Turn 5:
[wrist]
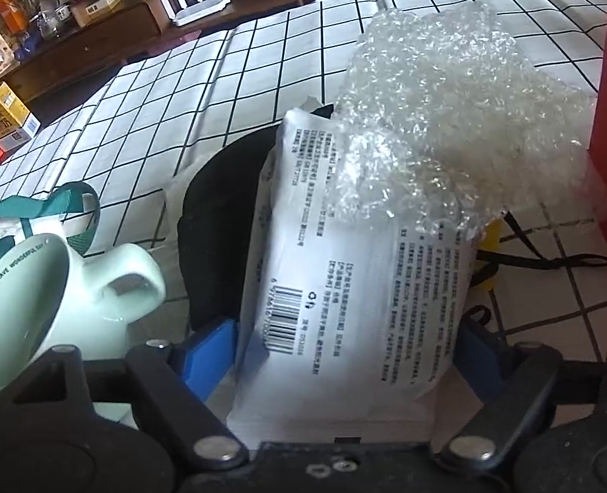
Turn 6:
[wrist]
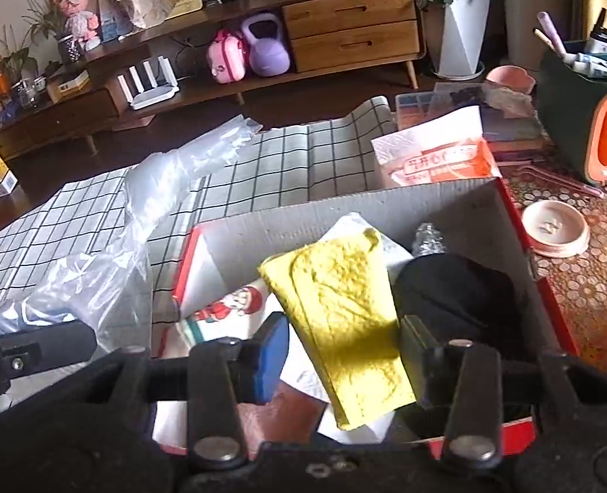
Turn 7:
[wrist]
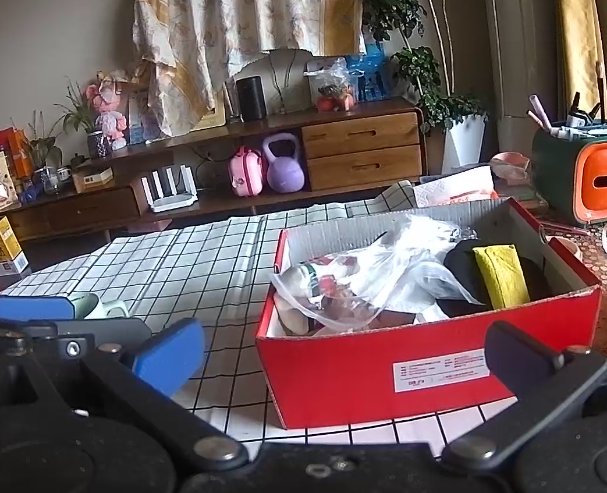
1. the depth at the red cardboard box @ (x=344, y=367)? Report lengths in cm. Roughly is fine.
31
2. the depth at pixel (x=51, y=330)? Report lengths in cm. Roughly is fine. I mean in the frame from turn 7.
14
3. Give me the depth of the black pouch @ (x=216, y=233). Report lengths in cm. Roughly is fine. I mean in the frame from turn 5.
17
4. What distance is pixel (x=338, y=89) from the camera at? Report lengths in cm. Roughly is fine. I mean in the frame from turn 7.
178
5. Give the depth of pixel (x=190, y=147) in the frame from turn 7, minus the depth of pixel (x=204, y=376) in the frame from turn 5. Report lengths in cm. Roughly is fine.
193
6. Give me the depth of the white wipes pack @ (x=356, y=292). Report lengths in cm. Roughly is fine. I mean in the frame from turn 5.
14
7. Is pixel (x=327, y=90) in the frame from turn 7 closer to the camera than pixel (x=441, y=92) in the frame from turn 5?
no
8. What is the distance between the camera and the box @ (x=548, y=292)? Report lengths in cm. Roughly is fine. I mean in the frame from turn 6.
24
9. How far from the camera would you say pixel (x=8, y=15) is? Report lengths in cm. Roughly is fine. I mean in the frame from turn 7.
184
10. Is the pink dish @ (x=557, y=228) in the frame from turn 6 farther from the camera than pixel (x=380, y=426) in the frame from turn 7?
yes
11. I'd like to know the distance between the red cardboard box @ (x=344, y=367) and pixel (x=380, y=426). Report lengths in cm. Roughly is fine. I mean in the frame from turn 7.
8
